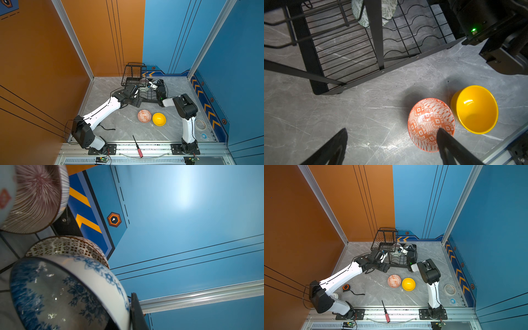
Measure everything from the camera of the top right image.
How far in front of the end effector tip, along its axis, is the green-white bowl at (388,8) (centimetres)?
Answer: Still 26.5 cm.
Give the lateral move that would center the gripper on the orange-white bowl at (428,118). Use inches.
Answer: About 4.1 in to the right.
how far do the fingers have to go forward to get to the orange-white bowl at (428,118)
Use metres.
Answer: The orange-white bowl at (428,118) is 0.130 m ahead.
